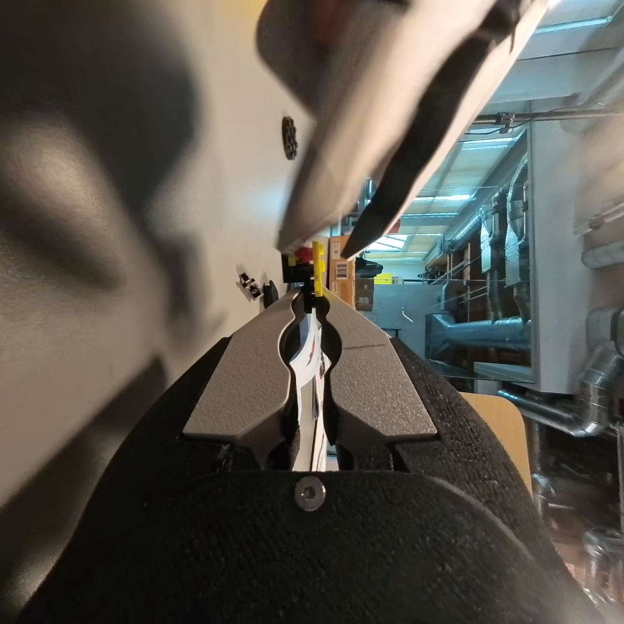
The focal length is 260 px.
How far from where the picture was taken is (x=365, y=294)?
421.3 cm

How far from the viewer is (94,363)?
0.07m

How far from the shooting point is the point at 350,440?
0.234ft

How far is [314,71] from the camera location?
7.4cm

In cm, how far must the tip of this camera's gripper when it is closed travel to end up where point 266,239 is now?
6.4

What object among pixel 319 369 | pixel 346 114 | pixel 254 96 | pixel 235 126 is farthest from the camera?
pixel 319 369

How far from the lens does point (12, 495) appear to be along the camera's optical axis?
5.6cm

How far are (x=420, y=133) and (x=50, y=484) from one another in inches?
6.61

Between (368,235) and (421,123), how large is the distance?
5.0 centimetres

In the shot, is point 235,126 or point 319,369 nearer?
point 235,126

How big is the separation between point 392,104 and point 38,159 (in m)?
0.08

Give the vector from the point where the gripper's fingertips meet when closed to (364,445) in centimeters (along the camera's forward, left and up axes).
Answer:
(-8.6, -1.4, -4.8)

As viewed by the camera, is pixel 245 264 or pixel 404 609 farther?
pixel 245 264

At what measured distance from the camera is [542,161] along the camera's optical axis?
103.31 inches

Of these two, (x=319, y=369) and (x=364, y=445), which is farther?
(x=319, y=369)

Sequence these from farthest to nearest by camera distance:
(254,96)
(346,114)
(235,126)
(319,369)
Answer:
(319,369)
(254,96)
(235,126)
(346,114)

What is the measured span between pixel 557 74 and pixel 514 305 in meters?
2.67

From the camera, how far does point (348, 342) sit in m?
0.09

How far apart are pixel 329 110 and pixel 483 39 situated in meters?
0.07

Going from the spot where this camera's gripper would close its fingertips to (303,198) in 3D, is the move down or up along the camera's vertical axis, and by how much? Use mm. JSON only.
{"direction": "up", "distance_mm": 21}

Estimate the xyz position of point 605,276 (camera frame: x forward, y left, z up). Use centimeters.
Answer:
(240.4, -269.9, 33.0)

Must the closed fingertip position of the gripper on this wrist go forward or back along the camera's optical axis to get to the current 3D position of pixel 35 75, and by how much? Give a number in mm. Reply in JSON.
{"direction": "back", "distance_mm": 96}

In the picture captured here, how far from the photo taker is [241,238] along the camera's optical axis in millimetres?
153

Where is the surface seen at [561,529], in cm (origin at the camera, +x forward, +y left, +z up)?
(252.6, -240.4, -210.3)

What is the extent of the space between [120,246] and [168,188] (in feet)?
0.10

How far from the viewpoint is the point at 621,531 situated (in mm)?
2077

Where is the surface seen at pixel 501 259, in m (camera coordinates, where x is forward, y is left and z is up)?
(3.986, -2.887, 0.799)
